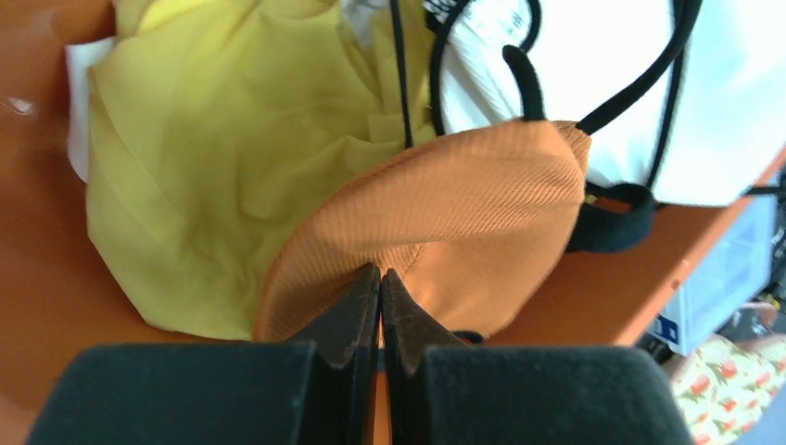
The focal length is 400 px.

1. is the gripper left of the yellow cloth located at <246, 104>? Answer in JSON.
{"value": false}
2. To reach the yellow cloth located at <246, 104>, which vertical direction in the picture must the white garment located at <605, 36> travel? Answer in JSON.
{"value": "down"}
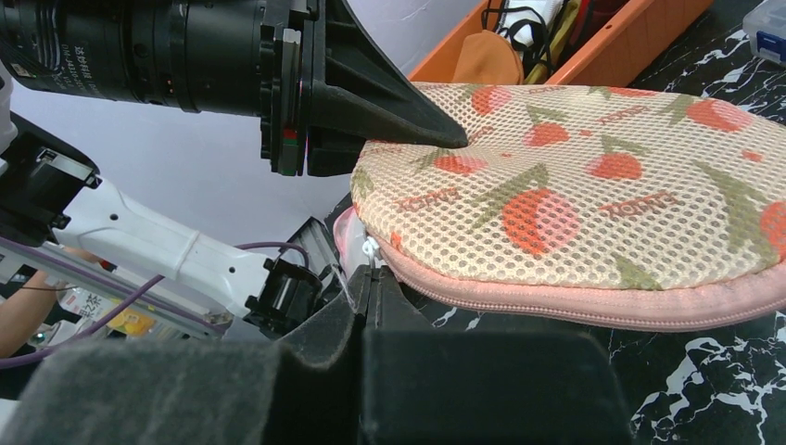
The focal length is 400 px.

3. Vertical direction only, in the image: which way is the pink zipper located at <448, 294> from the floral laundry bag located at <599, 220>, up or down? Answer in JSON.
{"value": "down"}
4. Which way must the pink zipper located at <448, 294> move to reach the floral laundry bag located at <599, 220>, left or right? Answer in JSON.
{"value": "right"}
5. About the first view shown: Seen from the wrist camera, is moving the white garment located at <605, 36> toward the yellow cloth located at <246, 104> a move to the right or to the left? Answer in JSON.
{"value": "left"}
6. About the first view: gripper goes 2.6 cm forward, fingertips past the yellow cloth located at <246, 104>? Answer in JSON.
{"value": false}
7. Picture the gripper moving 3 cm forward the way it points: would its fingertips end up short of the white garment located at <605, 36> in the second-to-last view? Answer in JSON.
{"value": true}
